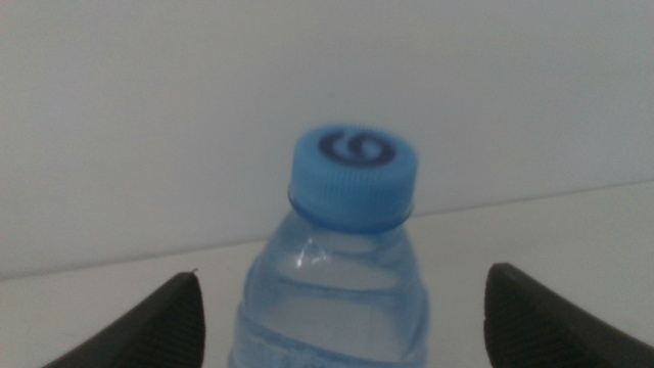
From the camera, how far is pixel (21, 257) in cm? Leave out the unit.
28.7
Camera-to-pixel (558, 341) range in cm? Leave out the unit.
8.5
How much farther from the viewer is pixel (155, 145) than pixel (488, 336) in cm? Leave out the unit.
16.3
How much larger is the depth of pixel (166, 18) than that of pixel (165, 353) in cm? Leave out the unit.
14.7
